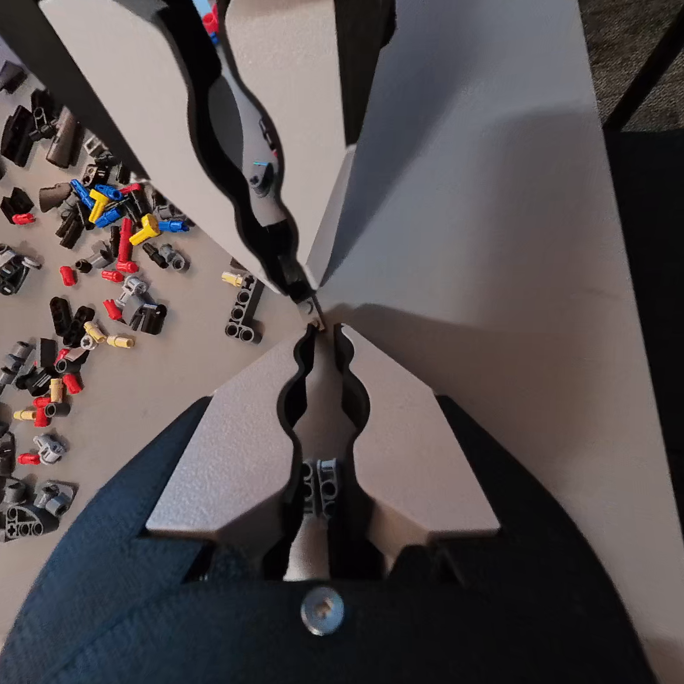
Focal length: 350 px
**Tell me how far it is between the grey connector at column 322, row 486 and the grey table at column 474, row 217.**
It's about 12.7 cm.

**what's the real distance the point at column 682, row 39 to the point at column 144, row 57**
Roughly 66.5 cm in a straight line.

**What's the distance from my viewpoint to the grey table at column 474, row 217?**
About 15.3 cm.

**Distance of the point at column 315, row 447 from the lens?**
I'd estimate 14.8 cm.

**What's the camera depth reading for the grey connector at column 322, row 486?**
Estimated at 13.8 cm.

